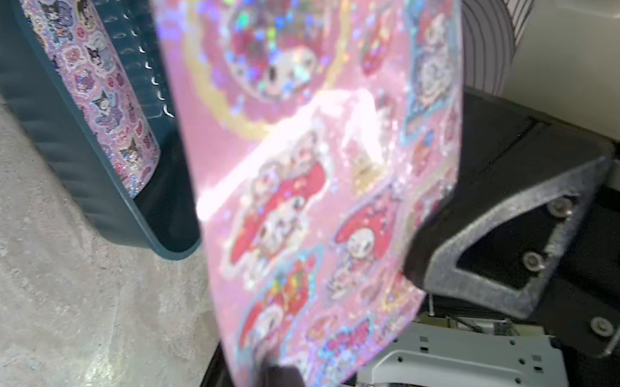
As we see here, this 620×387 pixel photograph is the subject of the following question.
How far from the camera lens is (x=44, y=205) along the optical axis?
27.7 centimetres

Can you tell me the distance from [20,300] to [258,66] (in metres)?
0.279

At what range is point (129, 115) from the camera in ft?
1.107

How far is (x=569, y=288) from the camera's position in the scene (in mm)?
178

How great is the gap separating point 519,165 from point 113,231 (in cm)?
26.1

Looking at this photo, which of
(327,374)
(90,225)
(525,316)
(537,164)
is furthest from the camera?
(90,225)

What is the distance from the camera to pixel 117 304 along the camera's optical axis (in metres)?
0.346

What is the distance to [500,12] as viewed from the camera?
22.89 inches

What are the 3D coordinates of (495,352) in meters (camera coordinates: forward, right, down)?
(0.483, 0.183, 0.146)

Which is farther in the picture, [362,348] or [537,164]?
[537,164]

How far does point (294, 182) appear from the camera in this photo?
8.1 cm

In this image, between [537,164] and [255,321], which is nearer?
[255,321]

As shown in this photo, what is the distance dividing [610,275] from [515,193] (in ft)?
0.206

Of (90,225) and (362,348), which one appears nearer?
(362,348)

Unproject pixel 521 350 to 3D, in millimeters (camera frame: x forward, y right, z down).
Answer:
(482, 208, 143)

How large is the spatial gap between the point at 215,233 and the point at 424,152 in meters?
0.065

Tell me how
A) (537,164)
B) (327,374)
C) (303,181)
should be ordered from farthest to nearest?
1. (537,164)
2. (327,374)
3. (303,181)

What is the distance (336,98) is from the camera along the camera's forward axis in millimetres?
81

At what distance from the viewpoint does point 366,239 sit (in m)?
0.109

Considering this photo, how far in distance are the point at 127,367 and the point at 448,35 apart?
1.182 ft

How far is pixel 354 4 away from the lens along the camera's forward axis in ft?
0.244

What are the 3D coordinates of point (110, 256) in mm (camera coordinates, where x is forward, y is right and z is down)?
(339, -162, 47)
